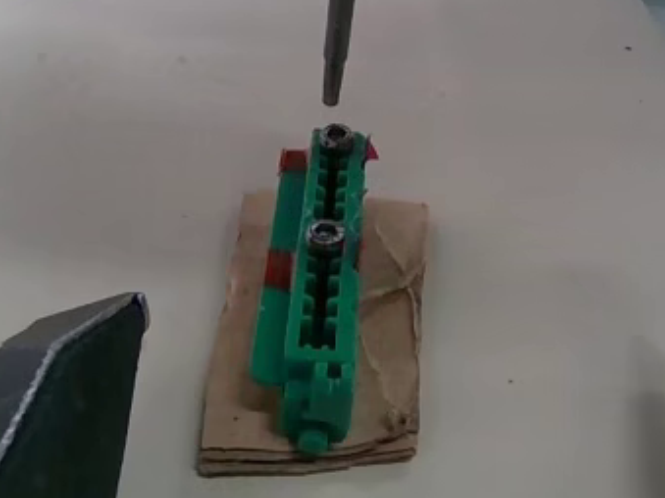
(1) Tell me which of the point at (310, 359) and the point at (460, 344) is more distant from the lens. Reply in plain English.
Solution: Comparing how far the point at (310, 359) and the point at (460, 344) are from the camera, the farther is the point at (460, 344).
(2) Is it the point at (6, 120) or the point at (375, 408) that's closer to the camera? Reply in plain English.
Solution: Of the point at (6, 120) and the point at (375, 408), the camera is closer to the point at (375, 408).
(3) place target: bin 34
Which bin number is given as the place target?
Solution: The place target is bin 34.
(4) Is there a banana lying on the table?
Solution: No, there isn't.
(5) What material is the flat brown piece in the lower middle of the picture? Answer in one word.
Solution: Cardboard
(6) If I'm looking through this camera, how far away is the point at (318, 293)? Reply in plain English.
Solution: The camera depth at the point at (318, 293) is 10.1 centimeters.
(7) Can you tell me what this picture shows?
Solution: A green plastic part with two metal screws in its slot rests on a piece of brown cardboard on a pale surface, with a thin metal rod tip above it.
